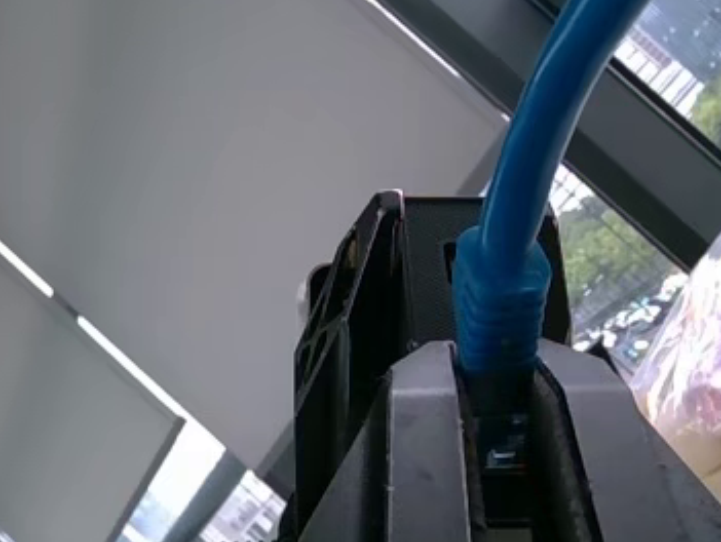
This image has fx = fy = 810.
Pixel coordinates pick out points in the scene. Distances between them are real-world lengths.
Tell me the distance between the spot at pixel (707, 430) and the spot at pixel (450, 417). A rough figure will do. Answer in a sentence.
The distance separating the spot at pixel (707, 430) and the spot at pixel (450, 417) is roughly 48 centimetres.
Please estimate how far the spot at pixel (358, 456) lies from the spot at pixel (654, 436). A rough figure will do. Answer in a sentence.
distance from the spot at pixel (358, 456) to the spot at pixel (654, 436) is roughly 3 centimetres
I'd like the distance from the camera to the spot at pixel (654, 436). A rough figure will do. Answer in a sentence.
The depth of the spot at pixel (654, 436) is 7 centimetres.
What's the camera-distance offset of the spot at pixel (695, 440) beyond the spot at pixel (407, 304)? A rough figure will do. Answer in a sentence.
The range offset of the spot at pixel (695, 440) beyond the spot at pixel (407, 304) is 38 centimetres.
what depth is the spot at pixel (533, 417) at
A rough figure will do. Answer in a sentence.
The estimated depth of the spot at pixel (533, 417) from the camera is 8 centimetres.
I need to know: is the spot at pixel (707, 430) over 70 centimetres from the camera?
No
